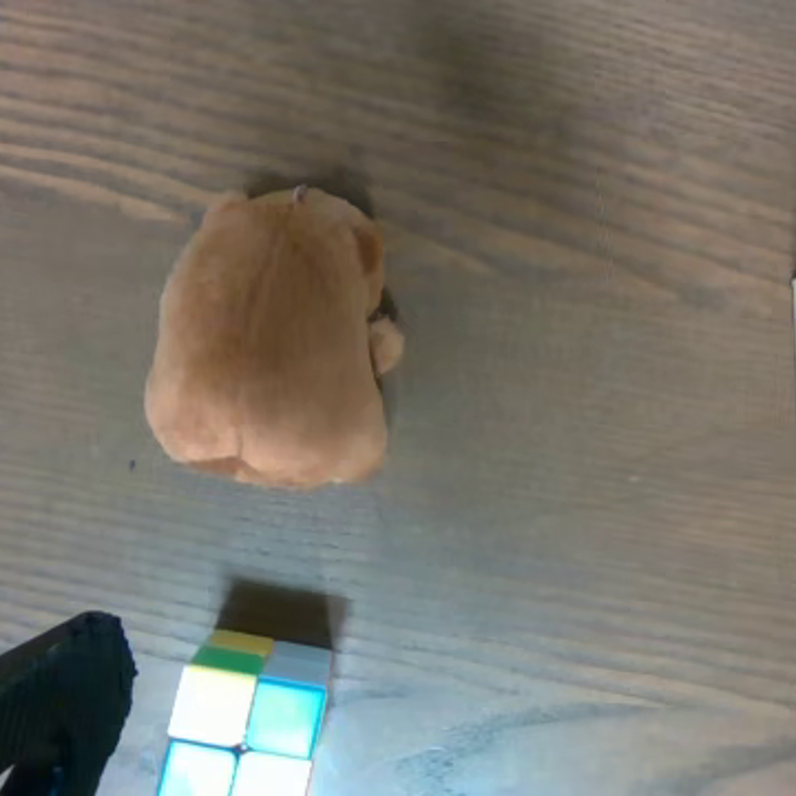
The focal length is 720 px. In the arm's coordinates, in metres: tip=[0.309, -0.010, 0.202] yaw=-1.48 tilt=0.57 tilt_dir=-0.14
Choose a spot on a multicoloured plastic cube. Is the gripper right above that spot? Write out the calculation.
Multicoloured plastic cube: at (248, 706)
Where the gripper would land: (383, 526)
Gap right in the picture ≈ -0.049 m
Gap up in the picture ≈ -0.059 m
Picture right, in the arm's axes = (cos(yaw), sin(yaw)) = (cos(-1.48), sin(-1.48)) = (0.091, -0.996)
Picture up, in the arm's axes = (-sin(yaw), cos(yaw)) = (0.996, 0.091)
Move = gap right · picture right + gap up · picture up = -0.049 · (0.091, -0.996) + (-0.059) · (0.996, 0.091) = (-0.063, 0.043) m
New position = tip + move = (0.309, -0.010) + (-0.063, 0.043) = (0.246, 0.033) m
Distance to move = √((-0.063)² + 0.043²) = 0.076 m
Lined up (within 0.02 m)? 0.076 ≥ 0.02, so no
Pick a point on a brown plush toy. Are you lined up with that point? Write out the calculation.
Brown plush toy: at (264, 405)
Where the gripper would land: (383, 526)
Gap right in the picture ≈ -0.042 m
Gap up in the picture ≈ 0.044 m
Picture right, in the arm's axes = (cos(yaw), sin(yaw)) = (cos(-1.48), sin(-1.48)) = (0.091, -0.996)
Picture up, in the arm's axes = (-sin(yaw), cos(yaw)) = (0.996, 0.091)
Move = gap right · picture right + gap up · picture up = -0.042 · (0.091, -0.996) + 0.044 · (0.996, 0.091) = (0.040, 0.046) m
New position = tip + move = (0.309, -0.010) + (0.040, 0.046) = (0.349, 0.036) m
Distance to move = √(0.040² + 0.046²) = 0.061 m
Lined up (within 0.02 m)? 0.061 ≥ 0.02, so no
